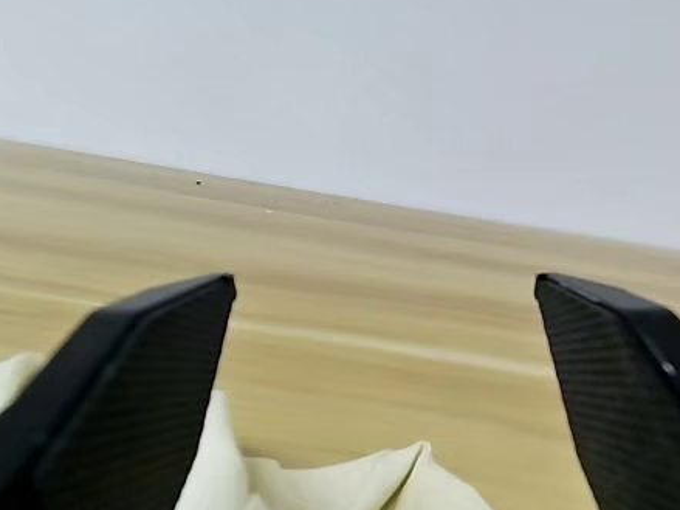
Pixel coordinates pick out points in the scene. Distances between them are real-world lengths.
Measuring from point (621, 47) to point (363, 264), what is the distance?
1.189ft

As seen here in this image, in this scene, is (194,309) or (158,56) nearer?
(194,309)

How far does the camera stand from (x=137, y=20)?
0.51 metres

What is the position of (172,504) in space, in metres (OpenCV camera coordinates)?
(-0.028, 0.041, 0.078)

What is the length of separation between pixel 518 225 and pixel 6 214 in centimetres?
53.0

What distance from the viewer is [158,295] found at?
7.5 centimetres

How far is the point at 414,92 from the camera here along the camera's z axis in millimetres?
516

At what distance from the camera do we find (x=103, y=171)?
1.807ft

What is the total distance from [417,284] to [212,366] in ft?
1.11

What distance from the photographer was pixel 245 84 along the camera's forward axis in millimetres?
522

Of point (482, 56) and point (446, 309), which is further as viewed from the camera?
point (482, 56)

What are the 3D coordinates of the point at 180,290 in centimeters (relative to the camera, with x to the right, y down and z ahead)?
(-2.7, 0.6, 7.9)

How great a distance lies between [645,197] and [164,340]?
617mm

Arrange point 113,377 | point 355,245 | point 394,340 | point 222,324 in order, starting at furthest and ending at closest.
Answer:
point 355,245, point 394,340, point 222,324, point 113,377

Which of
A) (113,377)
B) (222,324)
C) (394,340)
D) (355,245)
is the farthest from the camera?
(355,245)

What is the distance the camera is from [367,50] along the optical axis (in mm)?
504

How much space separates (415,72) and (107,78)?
13.51 inches

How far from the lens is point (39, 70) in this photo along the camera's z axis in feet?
1.73

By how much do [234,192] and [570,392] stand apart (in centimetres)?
52.8

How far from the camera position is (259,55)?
0.51m

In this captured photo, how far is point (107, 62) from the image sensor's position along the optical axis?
1.709 feet

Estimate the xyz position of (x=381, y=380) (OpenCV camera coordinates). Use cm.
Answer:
(2.3, 6.9, 25.7)

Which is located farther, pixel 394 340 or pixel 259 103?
pixel 259 103
